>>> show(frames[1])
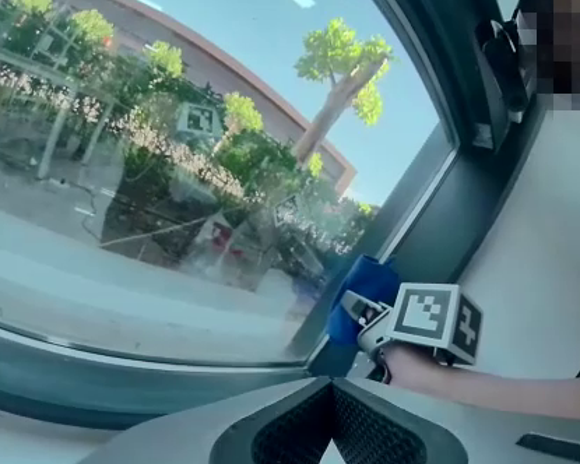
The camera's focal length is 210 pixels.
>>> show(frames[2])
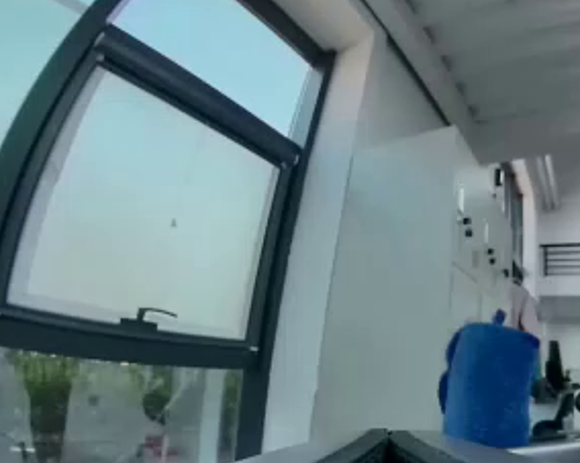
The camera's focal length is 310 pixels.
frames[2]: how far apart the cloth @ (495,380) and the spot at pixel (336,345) 91.0 cm
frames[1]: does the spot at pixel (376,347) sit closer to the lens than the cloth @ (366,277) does yes
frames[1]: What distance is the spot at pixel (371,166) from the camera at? 35.5 cm
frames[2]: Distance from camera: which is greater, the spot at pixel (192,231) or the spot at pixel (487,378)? the spot at pixel (192,231)
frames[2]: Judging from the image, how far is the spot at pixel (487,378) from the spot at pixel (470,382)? 0.8 cm
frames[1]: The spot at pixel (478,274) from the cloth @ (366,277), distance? 20.6 cm
